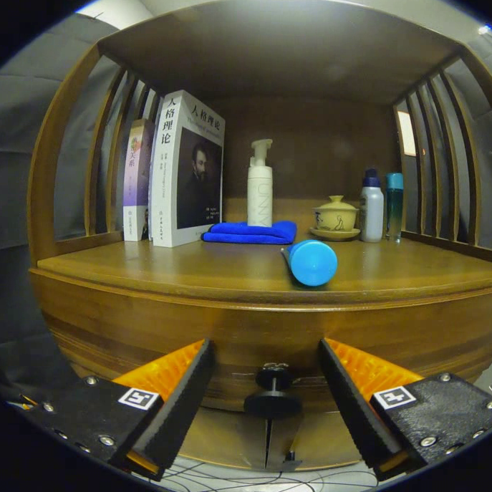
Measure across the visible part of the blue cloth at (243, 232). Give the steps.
Real size: about 14.1 cm
Edges: (205, 232), (296, 232)
Apparent size = 296 - 205 = 91 px
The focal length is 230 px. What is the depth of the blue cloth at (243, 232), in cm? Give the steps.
Distance from the camera = focal length * real size / apparent size = 230 * 14.1 / 91 = 35.6 cm
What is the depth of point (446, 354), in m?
0.138
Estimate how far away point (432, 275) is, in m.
0.167
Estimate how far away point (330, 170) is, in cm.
47.8
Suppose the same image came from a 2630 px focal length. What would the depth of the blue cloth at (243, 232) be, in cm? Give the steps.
Distance from the camera = focal length * real size / apparent size = 2630 * 14.1 / 91 = 407.5 cm
